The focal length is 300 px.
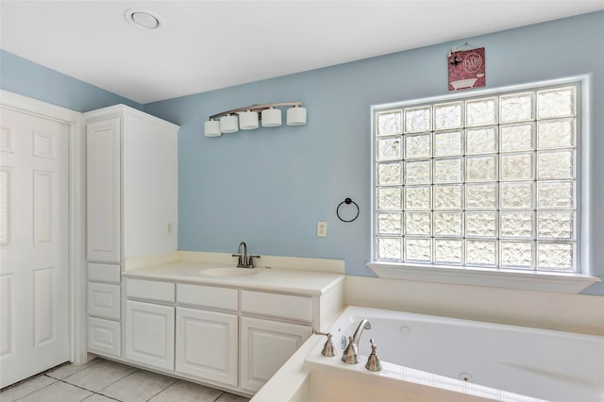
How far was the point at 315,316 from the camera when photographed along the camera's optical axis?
5.70ft

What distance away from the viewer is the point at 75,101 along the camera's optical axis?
8.00 ft

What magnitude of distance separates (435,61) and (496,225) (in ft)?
3.74

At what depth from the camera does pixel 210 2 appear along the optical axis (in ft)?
5.19

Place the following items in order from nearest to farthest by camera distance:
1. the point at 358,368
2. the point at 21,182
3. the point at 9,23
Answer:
the point at 358,368 < the point at 9,23 < the point at 21,182

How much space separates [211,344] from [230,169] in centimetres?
138

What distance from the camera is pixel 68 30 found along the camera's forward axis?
5.93 feet

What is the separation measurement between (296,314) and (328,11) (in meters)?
1.73

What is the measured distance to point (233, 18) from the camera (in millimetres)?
1710

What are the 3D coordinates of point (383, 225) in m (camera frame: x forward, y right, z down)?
(2.20, 0.60, 0.18)

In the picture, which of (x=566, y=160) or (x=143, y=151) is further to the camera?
(x=143, y=151)

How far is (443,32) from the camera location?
186 cm

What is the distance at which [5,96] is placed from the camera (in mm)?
1987

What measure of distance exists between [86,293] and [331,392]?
2.22m

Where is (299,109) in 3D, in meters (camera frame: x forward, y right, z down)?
(2.27, -0.02, -0.69)

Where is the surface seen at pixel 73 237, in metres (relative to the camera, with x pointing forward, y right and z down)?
(2.43, -1.85, 0.29)

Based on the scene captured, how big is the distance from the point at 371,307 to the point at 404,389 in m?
0.90

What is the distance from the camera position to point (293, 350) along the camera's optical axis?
1773 millimetres

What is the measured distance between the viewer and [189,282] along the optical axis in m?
2.06

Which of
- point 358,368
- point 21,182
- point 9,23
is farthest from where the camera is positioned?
point 21,182

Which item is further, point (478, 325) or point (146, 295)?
point (146, 295)

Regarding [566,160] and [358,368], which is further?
[566,160]

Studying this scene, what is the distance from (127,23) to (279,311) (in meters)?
1.92
